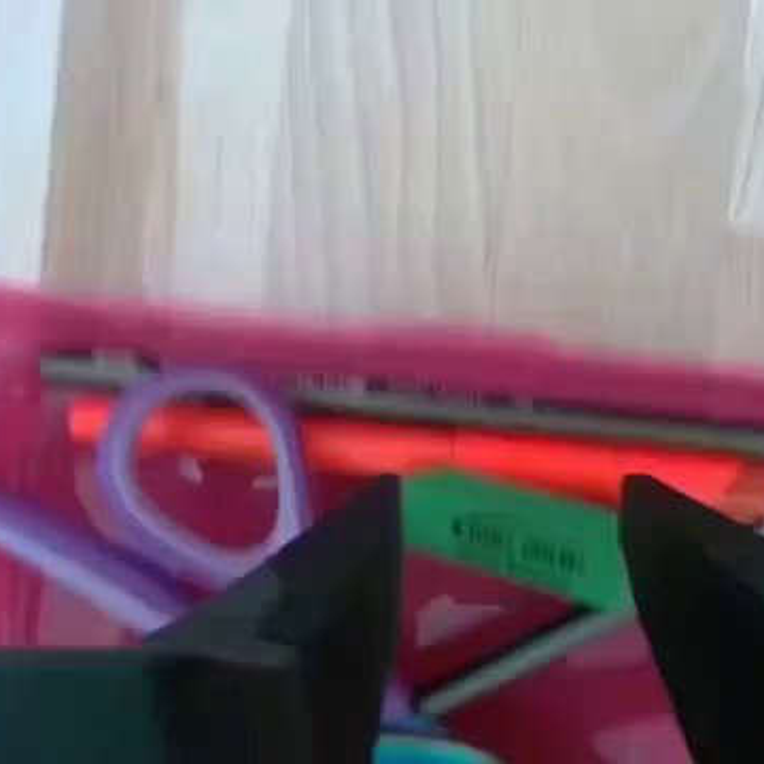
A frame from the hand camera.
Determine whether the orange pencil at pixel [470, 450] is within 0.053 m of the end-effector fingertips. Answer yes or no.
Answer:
Yes.
